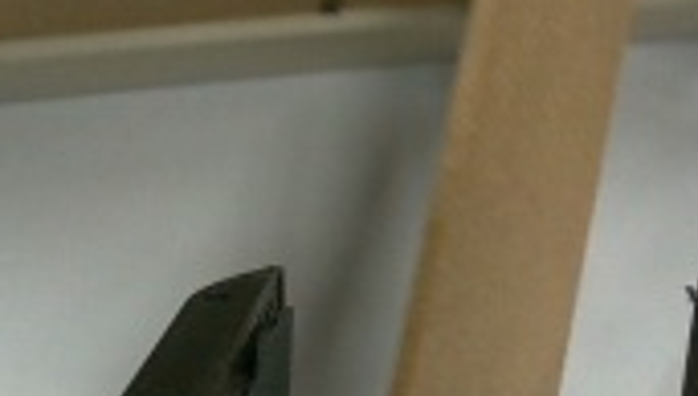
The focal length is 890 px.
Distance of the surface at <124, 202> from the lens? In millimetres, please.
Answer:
approx. 207 millimetres
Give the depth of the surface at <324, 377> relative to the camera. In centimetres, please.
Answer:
approx. 17.9 centimetres
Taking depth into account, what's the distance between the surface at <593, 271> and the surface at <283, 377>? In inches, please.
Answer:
approx. 4.8 inches
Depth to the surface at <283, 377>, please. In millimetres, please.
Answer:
approx. 95 millimetres
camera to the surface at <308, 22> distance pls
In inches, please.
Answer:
approx. 8.7 inches
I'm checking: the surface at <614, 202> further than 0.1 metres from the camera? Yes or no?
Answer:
yes
